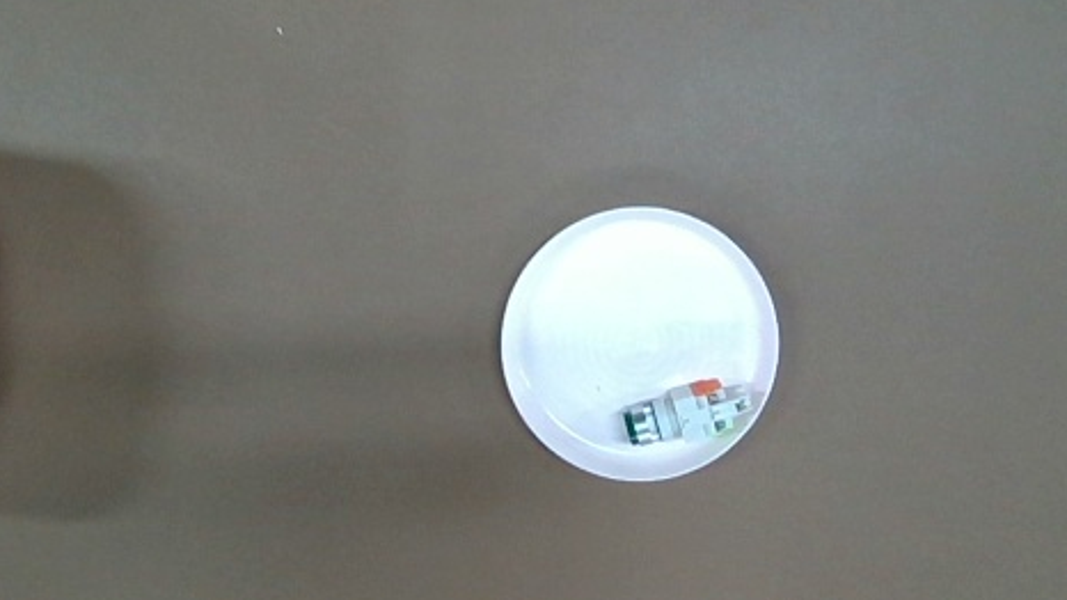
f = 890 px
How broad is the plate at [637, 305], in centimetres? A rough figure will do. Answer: 18 cm
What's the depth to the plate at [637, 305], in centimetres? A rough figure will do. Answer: 60 cm
